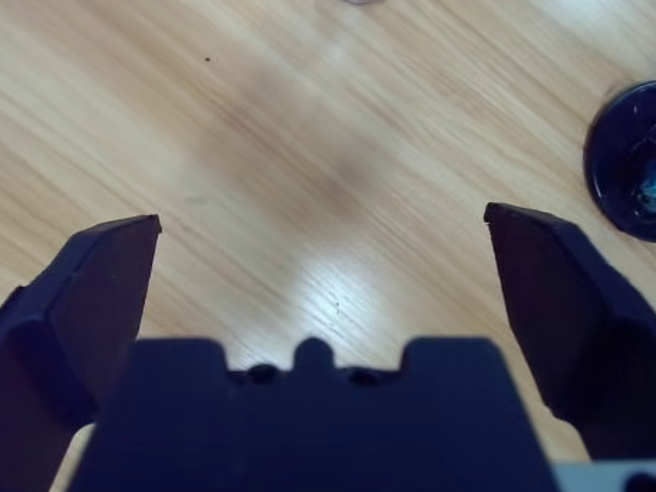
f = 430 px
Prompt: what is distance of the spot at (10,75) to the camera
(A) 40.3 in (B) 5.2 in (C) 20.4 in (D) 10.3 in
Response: (D)

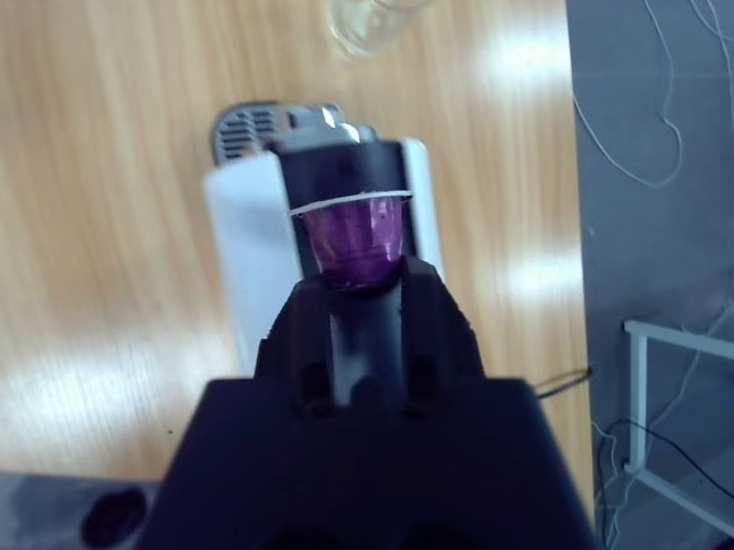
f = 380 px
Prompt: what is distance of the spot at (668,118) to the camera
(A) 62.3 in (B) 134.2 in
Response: (A)

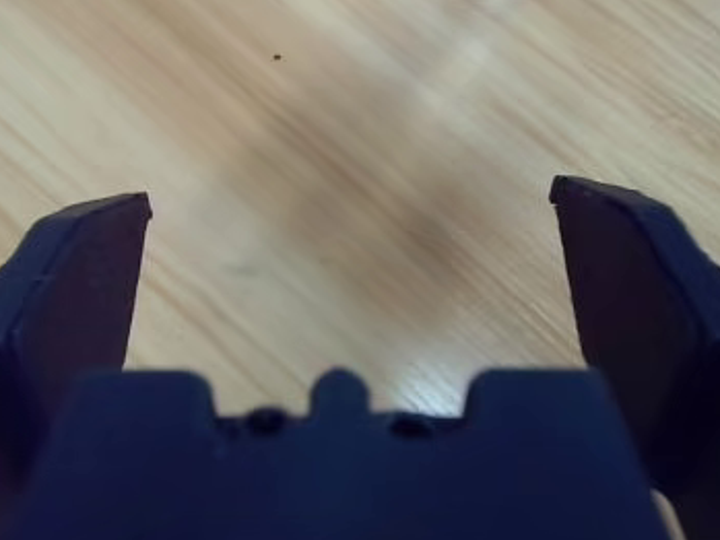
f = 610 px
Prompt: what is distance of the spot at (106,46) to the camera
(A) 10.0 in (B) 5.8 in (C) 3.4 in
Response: (A)

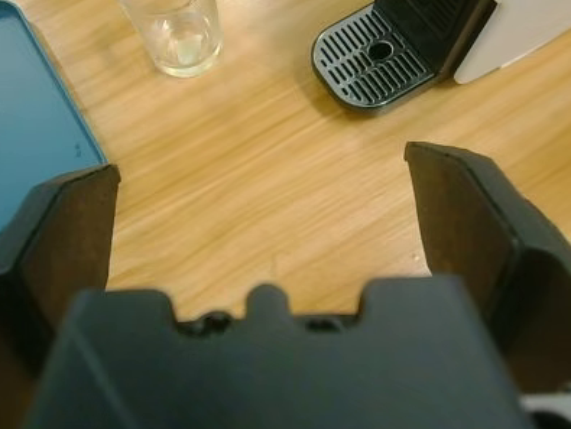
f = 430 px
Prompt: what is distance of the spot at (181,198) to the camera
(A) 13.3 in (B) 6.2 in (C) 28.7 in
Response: (A)

